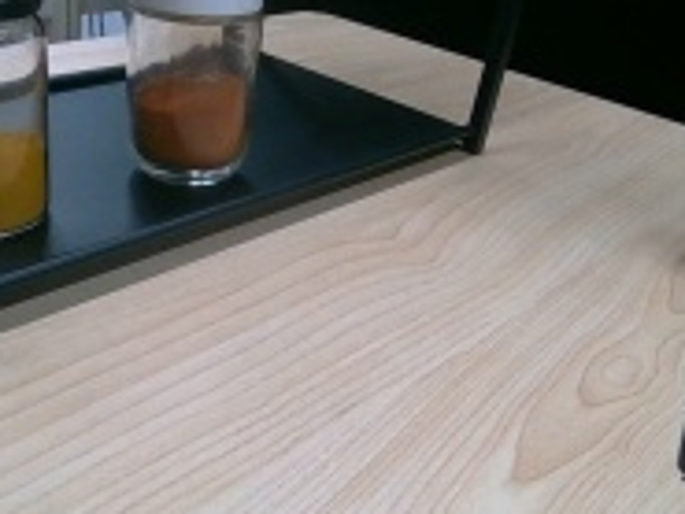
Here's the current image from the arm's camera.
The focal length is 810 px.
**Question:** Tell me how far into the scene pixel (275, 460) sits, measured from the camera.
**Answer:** Its depth is about 28.6 centimetres.

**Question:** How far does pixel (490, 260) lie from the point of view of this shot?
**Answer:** I'd estimate 46.5 centimetres.

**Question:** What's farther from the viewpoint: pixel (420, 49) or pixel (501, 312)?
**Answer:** Pixel (420, 49) is more distant.

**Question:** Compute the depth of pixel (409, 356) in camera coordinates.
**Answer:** Around 36.1 centimetres.

